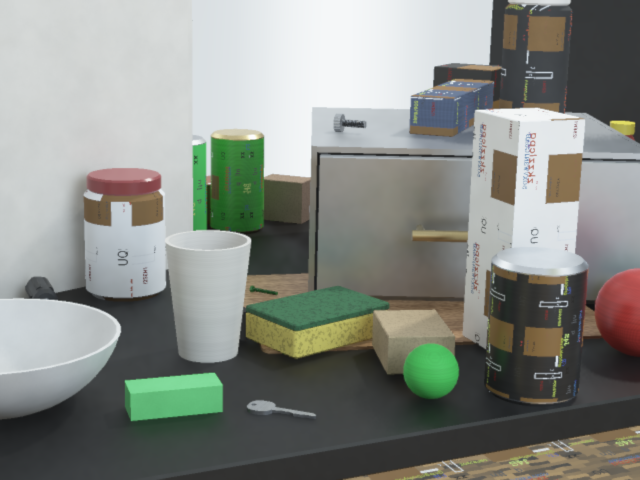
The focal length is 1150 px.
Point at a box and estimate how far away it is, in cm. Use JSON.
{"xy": [449, 107], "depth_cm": 118.0}
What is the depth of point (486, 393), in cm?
91.0
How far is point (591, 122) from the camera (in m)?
1.32
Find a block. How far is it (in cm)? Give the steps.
Position in the image: (173, 396)
Edges: (125, 401), (222, 392)
Size in pixels = √((222 - 125)² + (401 - 392)²) = 97 px
Real size ≈ 7.1 cm
Distance from the camera = focal length · real size / size in pixels = 1150 · 7.1 / 97 = 84.2 cm
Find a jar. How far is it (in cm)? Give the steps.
Position in the image: (124, 234)
Edges: (123, 168), (125, 301)
Size in pixels = √((125 - 123)² + (301 - 168)²) = 133 px
Real size ≈ 13.2 cm
Distance from the camera = focal length · real size / size in pixels = 1150 · 13.2 / 133 = 114.1 cm
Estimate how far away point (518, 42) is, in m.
1.20
